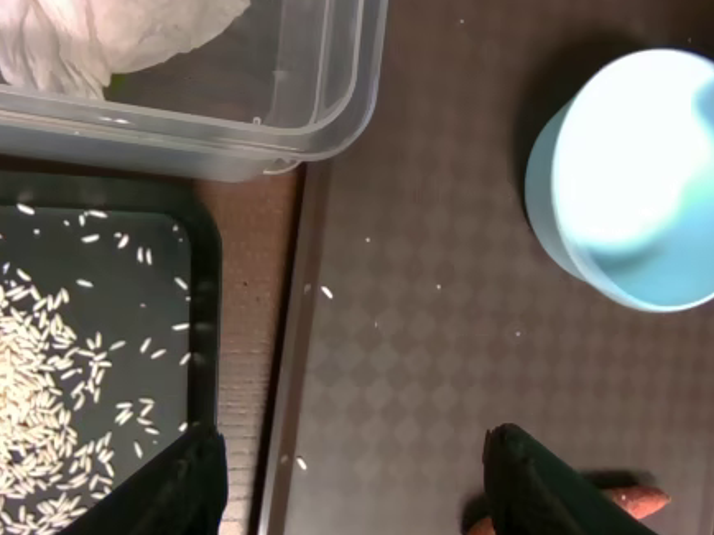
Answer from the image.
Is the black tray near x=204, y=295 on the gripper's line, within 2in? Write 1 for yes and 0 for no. 0
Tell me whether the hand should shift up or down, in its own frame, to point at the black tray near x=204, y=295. down
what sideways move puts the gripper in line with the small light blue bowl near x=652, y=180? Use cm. 15.7cm to the right
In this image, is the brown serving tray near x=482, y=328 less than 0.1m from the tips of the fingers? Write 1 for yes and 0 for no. 0
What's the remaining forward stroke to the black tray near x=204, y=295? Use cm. 13.0cm
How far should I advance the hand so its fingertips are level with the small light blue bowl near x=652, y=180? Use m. 0.199m
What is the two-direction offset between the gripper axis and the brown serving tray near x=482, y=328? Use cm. 6.7cm to the right and 7.9cm down
